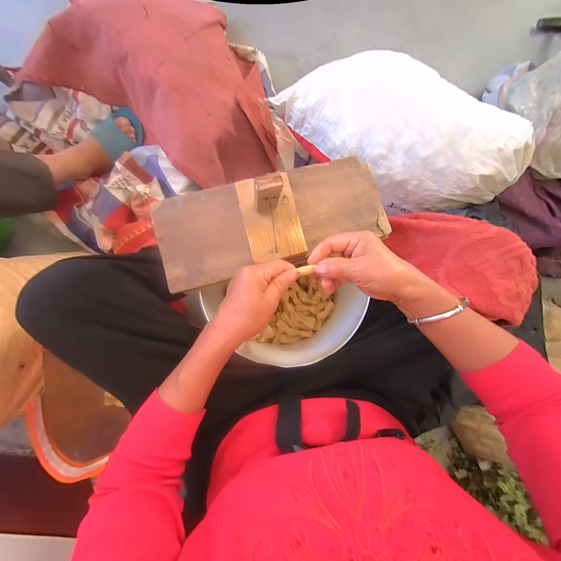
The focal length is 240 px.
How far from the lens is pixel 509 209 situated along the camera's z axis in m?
0.635

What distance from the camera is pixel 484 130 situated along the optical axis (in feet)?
1.550

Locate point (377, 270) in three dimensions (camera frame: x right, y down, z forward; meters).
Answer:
(0.108, -0.011, 0.262)

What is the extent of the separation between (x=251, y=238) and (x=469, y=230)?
35.6 centimetres

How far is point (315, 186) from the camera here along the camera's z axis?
0.418 meters

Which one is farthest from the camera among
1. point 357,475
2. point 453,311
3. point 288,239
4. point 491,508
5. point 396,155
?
point 491,508

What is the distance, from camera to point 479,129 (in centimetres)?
47.3

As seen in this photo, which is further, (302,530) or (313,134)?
(313,134)

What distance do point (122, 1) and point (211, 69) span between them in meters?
0.213

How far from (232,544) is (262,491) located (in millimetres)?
44

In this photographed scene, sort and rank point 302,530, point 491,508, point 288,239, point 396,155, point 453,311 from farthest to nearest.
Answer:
point 491,508 > point 396,155 > point 288,239 > point 453,311 > point 302,530

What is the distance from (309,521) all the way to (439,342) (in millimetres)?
231

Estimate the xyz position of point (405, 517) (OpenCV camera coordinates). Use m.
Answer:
(0.104, 0.198, 0.197)

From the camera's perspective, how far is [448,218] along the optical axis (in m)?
0.446

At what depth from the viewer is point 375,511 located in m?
0.204

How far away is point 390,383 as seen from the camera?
37.9cm

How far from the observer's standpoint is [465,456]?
667 mm

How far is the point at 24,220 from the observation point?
2.150ft

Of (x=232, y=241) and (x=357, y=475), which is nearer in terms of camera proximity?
(x=357, y=475)

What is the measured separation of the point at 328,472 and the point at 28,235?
93.6 centimetres

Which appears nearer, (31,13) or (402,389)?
(402,389)

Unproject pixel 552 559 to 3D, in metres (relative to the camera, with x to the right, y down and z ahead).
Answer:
(0.189, 0.194, 0.164)

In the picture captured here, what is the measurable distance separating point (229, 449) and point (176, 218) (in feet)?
1.178
